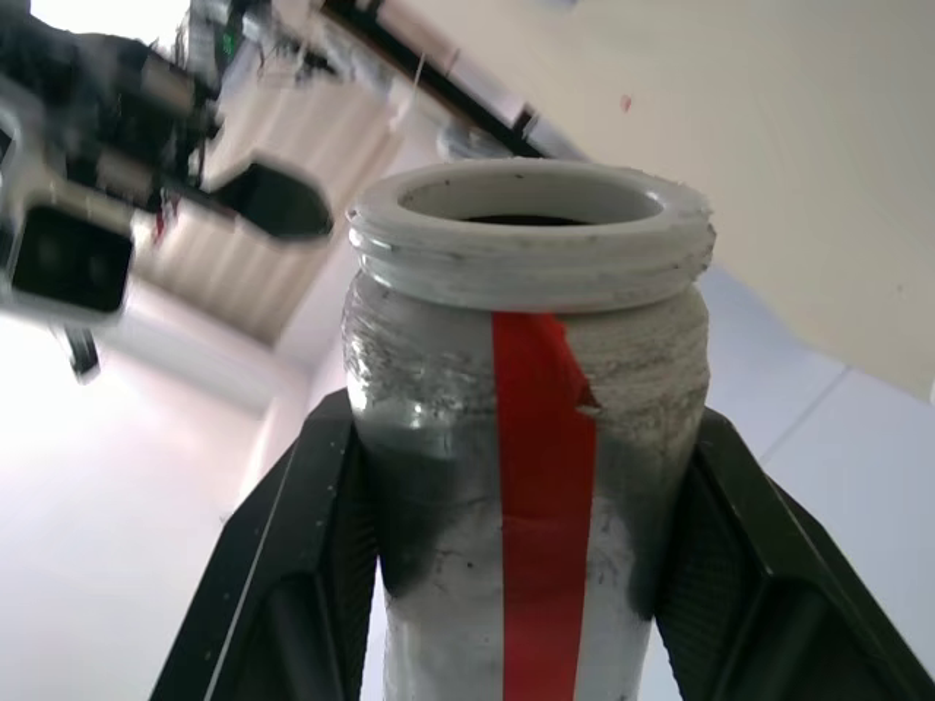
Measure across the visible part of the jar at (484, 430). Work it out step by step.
True span ≈ 4.0 cm
Edge pixels: (358, 430), (696, 430)
Span in the image = 696 - 358 = 338 px
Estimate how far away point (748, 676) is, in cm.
6.2
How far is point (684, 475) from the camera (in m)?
0.070
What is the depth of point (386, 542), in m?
0.078
